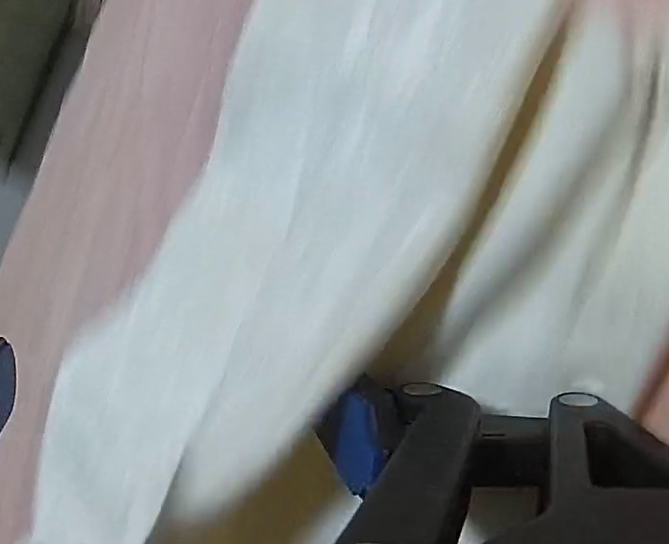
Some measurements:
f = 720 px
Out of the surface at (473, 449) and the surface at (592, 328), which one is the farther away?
The surface at (592, 328).
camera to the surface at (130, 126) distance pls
Approximately 50.4 centimeters.
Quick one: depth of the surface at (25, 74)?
Approximately 128.5 centimeters.
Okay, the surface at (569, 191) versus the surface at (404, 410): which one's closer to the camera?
The surface at (404, 410).
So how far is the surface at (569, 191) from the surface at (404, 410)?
Approximately 5.6 centimeters.
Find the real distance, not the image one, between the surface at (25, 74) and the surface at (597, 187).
Approximately 137.7 centimeters.
